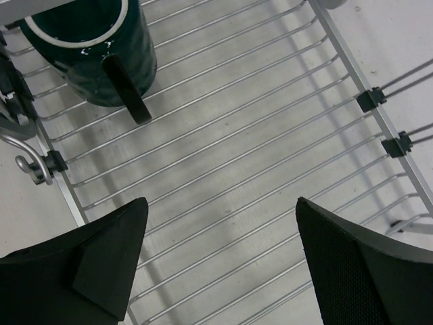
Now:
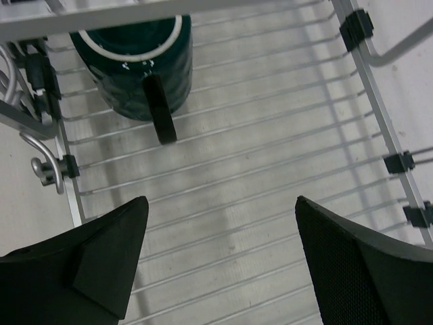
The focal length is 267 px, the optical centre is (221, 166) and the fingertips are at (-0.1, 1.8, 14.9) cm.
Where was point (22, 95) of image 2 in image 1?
out of view
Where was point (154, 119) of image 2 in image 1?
[124, 102]
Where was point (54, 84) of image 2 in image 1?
[23, 87]
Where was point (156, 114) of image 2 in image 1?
[126, 97]
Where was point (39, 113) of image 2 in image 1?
[15, 116]
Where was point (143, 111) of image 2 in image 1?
[115, 96]
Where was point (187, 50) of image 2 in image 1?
[140, 25]
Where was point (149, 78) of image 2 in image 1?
[108, 60]
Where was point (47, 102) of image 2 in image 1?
[19, 104]
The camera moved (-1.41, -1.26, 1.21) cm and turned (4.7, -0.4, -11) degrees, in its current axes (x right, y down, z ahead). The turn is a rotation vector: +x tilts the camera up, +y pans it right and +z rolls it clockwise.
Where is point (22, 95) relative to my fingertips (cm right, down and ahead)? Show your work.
In image 1: out of view, so can't triangulate
Estimated depth ~ 17.2 cm
Right of the camera ~ -13.1 cm
Down from the camera ~ -4.7 cm
From the fingertips = (right, down, depth) - fingertips = (-13.1, -4.7, 17.2) - (-0.1, 1.8, 14.9) = (-13.0, -6.5, 2.3) cm
Would the fingertips close on that exact spot? no
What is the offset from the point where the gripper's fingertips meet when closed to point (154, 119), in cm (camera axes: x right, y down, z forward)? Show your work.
In image 1: (124, 102)
Lens distortion: small
Corrected for the turn = (124, 102) rotated by (-4.7, 0.4, 11) degrees = (139, 108)
Parallax in x = 139 - 154 = -15 px
Pixels from centre = 139 - 221 = -82 px
Depth = (focal length * move right - pixels from centre * move ahead) / parallax = (267 * (-1.41) - (-82) * 1.21) / (-15) = (-376.47 - (-99.22)) / (-15) = -277.25 / (-15) = 18.5 cm
Right of the camera = (x - centre x) * depth / focal length = (154 - 221) * 18.5 / 267 = -4.6 cm
Down from the camera = (y - centre y) * depth / focal length = (119 - 166) * 18.5 / 267 = -3.3 cm
From the fingertips = (right, down, depth) - fingertips = (-4.6, -3.3, 18.5) - (-0.1, 1.8, 14.9) = (-4.5, -5.1, 3.6) cm
Would the fingertips close on that exact spot? no
